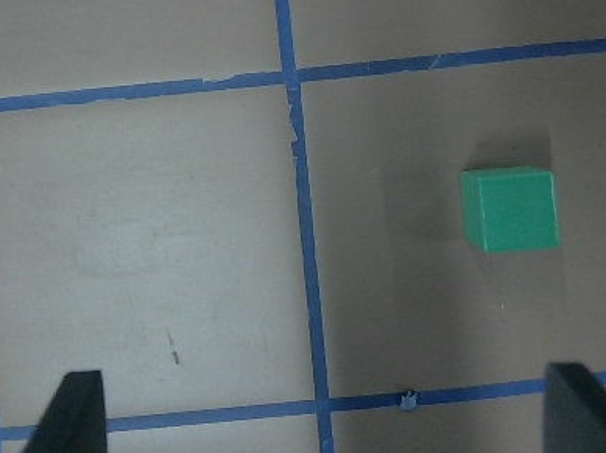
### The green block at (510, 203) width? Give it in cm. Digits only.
6.1

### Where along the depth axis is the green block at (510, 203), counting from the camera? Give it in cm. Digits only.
46.4

